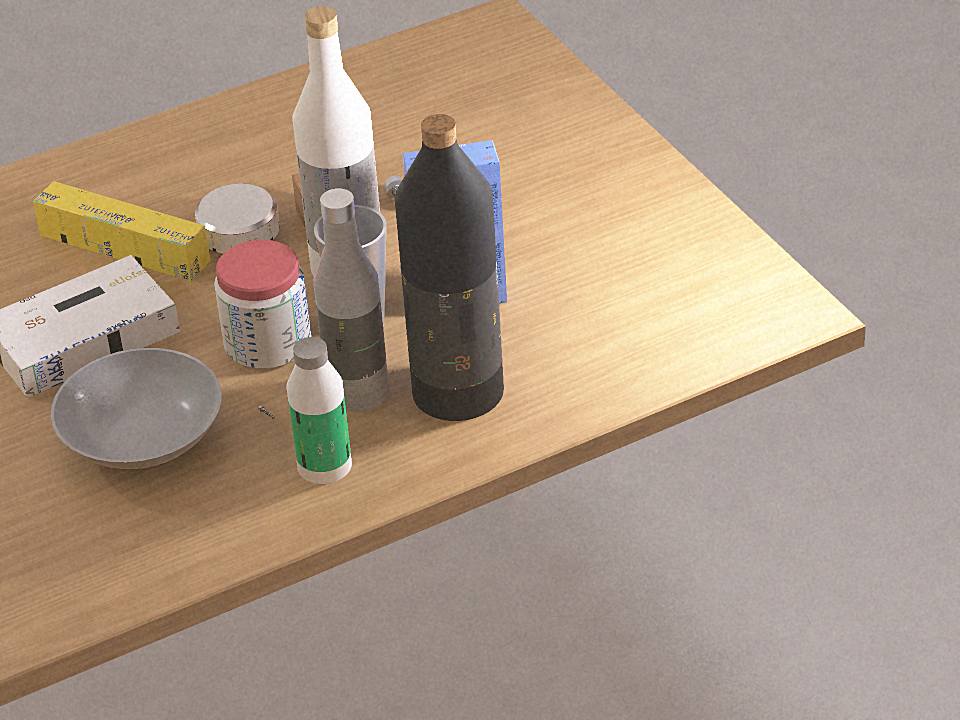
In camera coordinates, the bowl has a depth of 230 cm.
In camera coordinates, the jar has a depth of 229 cm.
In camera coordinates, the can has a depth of 247 cm.
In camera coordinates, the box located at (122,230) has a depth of 245 cm.
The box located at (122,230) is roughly 6 cm across.
